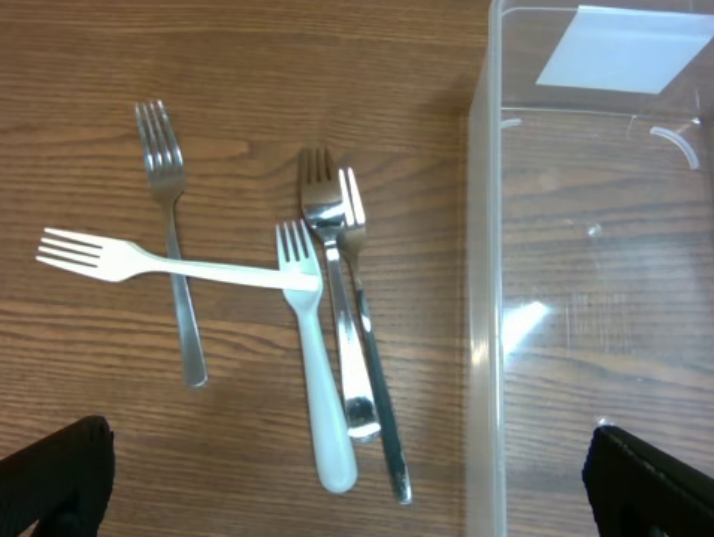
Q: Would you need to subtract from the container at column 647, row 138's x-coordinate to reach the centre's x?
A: yes
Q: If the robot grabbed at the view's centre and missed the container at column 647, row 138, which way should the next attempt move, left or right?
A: right
